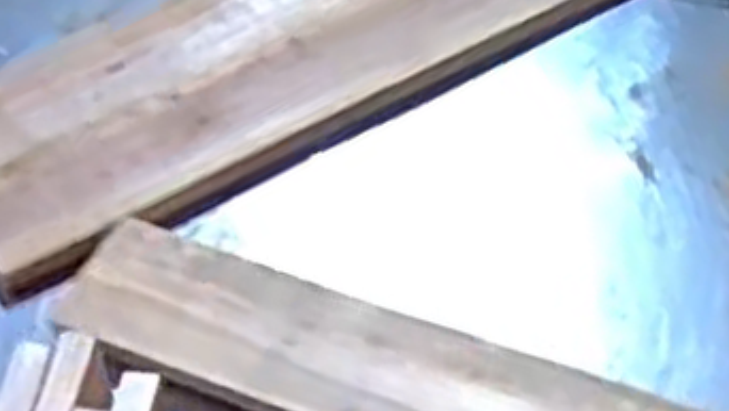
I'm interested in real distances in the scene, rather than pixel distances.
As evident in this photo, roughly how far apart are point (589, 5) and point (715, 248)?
0.671 ft

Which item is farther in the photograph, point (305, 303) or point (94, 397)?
point (305, 303)

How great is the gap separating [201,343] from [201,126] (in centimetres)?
15.8

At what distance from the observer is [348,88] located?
34.57 inches

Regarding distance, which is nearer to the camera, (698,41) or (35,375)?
(35,375)

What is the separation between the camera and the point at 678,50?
0.908 meters

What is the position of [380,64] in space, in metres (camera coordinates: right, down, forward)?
(0.010, -0.089, 0.891)

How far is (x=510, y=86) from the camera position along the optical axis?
2.928 feet

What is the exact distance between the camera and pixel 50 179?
84.5 centimetres

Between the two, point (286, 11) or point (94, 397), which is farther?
point (286, 11)

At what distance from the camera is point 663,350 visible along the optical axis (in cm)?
76.9

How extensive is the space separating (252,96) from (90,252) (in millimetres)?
139

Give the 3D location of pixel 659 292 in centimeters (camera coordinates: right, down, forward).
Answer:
(16.7, 4.9, 79.3)

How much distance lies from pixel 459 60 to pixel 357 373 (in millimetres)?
251

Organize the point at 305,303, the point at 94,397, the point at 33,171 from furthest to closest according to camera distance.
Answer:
the point at 33,171 > the point at 305,303 > the point at 94,397

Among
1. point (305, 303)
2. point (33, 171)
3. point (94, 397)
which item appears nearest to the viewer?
point (94, 397)

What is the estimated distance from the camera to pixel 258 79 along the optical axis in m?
0.880

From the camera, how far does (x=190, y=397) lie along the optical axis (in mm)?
742

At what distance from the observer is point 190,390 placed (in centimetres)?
74.2

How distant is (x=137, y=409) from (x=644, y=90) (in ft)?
1.296

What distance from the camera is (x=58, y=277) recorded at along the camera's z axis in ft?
2.689

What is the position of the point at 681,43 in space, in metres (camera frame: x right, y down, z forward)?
(0.207, -0.106, 0.913)

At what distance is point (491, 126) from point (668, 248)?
136mm
